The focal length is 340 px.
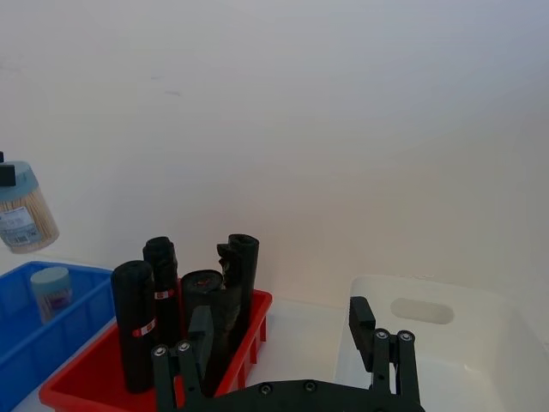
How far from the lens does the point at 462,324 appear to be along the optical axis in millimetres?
442

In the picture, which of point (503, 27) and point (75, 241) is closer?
point (503, 27)

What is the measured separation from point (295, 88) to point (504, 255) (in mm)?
386

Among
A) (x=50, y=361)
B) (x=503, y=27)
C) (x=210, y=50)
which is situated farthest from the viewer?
(x=210, y=50)

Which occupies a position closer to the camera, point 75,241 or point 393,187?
point 393,187

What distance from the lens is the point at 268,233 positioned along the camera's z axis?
585 millimetres

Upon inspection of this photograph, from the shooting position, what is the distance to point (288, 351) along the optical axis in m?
0.490

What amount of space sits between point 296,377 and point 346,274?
18.7 centimetres

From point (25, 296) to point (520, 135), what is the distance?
782 mm

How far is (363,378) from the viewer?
43.8 centimetres

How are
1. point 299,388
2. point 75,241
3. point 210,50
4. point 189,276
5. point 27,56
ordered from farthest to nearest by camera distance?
point 75,241, point 27,56, point 210,50, point 189,276, point 299,388

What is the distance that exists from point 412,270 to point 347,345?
161 millimetres

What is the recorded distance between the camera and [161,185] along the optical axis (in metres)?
0.619

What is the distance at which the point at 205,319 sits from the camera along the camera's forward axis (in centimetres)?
15.4

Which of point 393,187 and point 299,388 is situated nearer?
point 299,388

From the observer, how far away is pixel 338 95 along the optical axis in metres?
0.484

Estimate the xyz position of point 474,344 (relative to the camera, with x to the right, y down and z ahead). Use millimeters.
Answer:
(265, 182, 440)

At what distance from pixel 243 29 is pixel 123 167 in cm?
33.1

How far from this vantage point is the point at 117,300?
368 mm

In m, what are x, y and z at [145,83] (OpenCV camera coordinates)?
(-0.216, -0.207, 0.568)

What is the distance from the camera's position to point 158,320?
1.545 ft

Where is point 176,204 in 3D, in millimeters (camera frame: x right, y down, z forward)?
(-178, -3, 622)

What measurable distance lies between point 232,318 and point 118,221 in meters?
0.416
